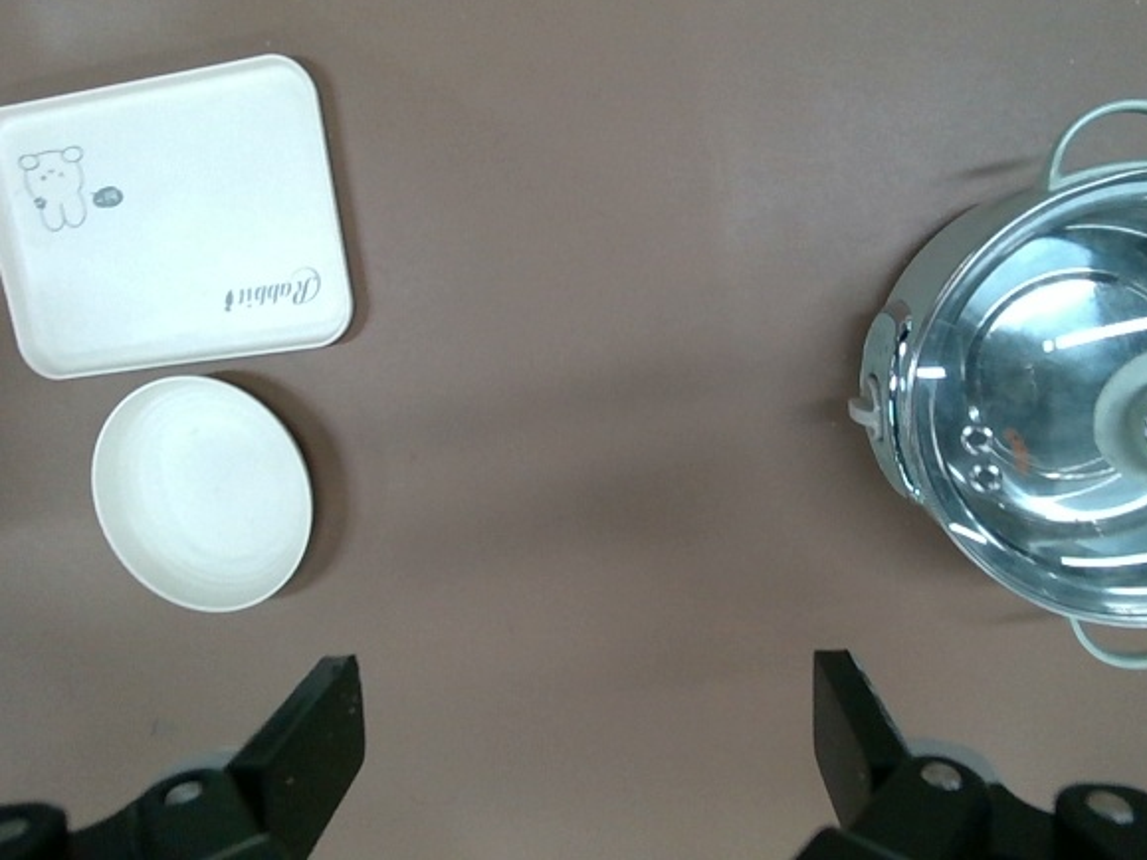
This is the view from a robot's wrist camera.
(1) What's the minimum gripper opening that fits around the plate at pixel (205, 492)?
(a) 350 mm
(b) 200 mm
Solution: b
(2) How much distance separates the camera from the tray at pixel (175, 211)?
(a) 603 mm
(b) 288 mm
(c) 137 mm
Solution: a
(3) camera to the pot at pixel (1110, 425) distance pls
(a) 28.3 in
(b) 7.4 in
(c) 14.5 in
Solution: c
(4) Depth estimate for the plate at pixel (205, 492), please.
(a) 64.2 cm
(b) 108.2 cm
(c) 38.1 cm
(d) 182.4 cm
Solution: a
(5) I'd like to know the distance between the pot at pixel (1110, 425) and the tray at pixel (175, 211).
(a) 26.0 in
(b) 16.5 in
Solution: a
